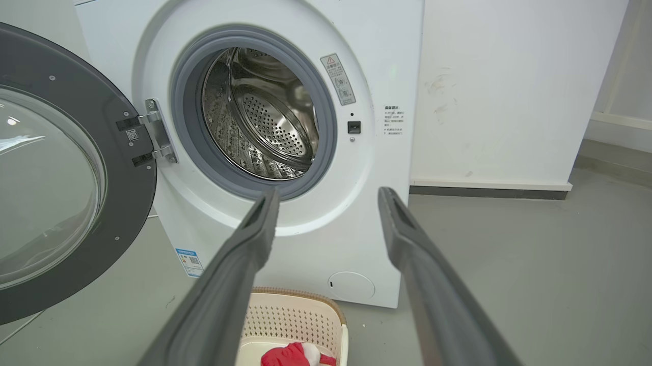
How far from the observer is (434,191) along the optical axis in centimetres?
108.0

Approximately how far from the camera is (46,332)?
66.2cm

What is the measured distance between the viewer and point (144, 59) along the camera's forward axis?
469 mm

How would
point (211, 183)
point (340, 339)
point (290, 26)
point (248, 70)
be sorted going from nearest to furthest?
point (290, 26) < point (340, 339) < point (211, 183) < point (248, 70)

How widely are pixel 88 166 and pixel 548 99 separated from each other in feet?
4.193

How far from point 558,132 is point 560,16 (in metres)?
0.384

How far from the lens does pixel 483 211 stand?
3.184ft

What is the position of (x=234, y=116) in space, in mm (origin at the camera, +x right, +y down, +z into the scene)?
(-308, -222, 867)

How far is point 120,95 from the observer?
0.454 metres

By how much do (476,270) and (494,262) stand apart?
7.2 centimetres

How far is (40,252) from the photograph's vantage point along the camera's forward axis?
40.5 cm

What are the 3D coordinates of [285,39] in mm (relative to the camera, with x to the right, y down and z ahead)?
(-61, -226, 401)

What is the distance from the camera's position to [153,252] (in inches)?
36.76

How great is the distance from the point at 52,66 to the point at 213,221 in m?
0.397

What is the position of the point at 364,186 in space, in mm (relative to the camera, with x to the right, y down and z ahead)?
(77, 10, 470)

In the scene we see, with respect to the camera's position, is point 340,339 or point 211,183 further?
point 211,183

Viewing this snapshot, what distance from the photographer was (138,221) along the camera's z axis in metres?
0.520

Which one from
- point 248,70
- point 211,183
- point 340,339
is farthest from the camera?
point 248,70

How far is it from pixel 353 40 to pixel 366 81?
59mm

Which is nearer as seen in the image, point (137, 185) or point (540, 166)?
point (137, 185)

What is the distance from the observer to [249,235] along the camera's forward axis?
8.5cm

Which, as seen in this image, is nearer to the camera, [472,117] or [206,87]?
[206,87]

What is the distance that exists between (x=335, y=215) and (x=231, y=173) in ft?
0.889
